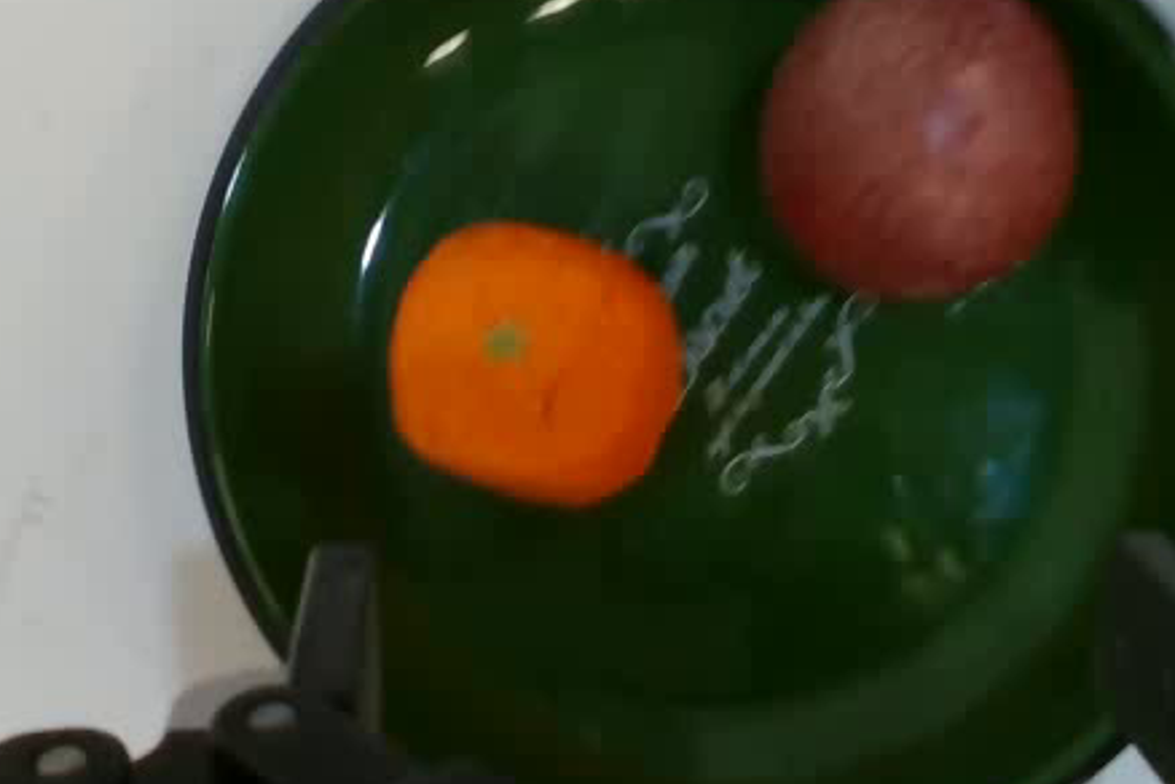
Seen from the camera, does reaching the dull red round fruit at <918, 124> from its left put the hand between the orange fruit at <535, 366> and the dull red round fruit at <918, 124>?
Yes
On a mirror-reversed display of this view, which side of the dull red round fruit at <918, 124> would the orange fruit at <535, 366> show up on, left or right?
Right
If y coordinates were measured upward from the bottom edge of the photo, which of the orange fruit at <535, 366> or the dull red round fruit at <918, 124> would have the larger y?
The dull red round fruit
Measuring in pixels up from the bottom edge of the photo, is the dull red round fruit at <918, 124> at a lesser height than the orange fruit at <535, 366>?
No
